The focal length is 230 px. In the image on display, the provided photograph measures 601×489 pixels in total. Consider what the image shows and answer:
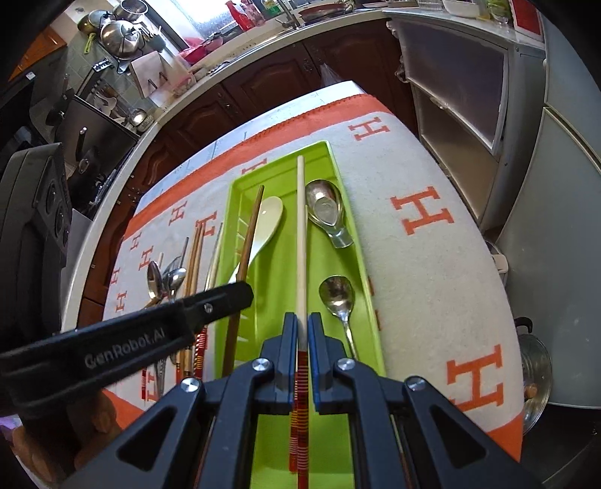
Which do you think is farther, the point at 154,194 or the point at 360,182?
the point at 154,194

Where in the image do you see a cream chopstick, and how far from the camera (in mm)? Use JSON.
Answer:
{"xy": [301, 226], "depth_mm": 154}

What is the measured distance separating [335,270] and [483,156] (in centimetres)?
63.6

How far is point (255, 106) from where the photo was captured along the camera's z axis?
2.634ft

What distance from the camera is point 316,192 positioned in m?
0.221

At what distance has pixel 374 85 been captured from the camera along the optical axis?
731mm

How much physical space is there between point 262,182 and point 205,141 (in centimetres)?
90.7

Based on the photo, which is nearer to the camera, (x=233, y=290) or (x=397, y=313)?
(x=233, y=290)

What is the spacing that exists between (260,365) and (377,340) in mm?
66

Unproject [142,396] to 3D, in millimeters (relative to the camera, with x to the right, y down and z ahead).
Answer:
(-229, 198, 228)

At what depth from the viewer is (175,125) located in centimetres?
79.8

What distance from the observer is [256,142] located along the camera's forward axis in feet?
1.173

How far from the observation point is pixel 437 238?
6.50 inches

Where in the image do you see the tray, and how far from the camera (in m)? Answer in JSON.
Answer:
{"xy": [280, 163], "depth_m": 0.227}

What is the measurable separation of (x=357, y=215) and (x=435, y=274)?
9.1 cm

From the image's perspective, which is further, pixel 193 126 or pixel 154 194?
pixel 193 126

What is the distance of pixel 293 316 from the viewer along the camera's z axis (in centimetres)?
11.5

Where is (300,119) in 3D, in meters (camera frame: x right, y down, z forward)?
(-0.001, -0.237, 0.337)

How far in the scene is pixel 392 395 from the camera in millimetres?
65
